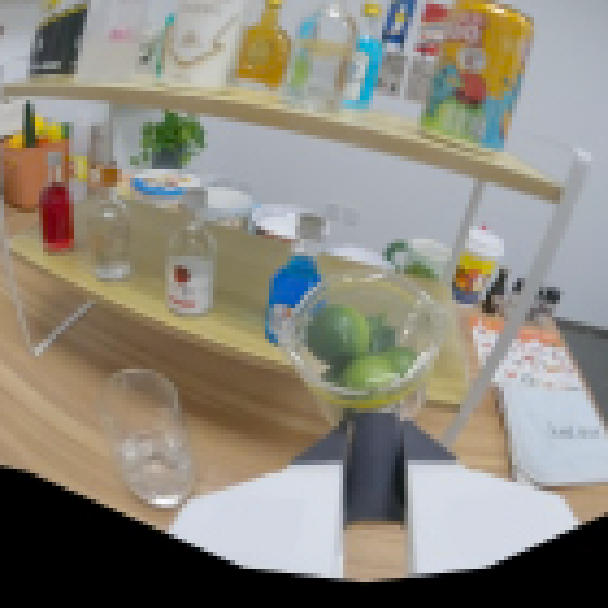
**Say how far the white paper booklet at [571, 427] is from the yellow can at [479, 71]. Report lengths in m. Round it. Use a full sentence.**
The straight-line distance between the white paper booklet at [571, 427] and the yellow can at [479, 71] is 0.49 meters.

**At what distance from the camera does the yellow can at [479, 71] appear? Report lengths in m. Round it. Use a full sentence.**
The camera sees the yellow can at [479, 71] at a depth of 0.16 meters.

**The point at [219, 375] — depth? Report lengths in m. Round it. Use a full sentence.**
The z-distance from the camera to the point at [219, 375] is 0.47 meters.

**whats closer to the camera the white paper booklet at [571, 427] or the point at [258, 154]
Use a full sentence.**
Of the point at [258, 154] and the white paper booklet at [571, 427], the one nearer the lens is the white paper booklet at [571, 427].

**How far does the camera sit from the point at [353, 228]? Report lengths in m. Round it. Tell me briefly.**
The point at [353, 228] is at a depth of 2.13 meters.

**Tell me how far into the scene the point at [505, 241] sits, measured from the camera. Report lengths in m. Round it. Use a full sentence.**
The point at [505, 241] lies at roughly 1.94 meters from the camera.

**Figure out whether the point at [466, 188] or the point at [154, 523] is nearer the camera. Use a full sentence.**
Of the two, the point at [154, 523] and the point at [466, 188], the one nearest the camera is the point at [154, 523].

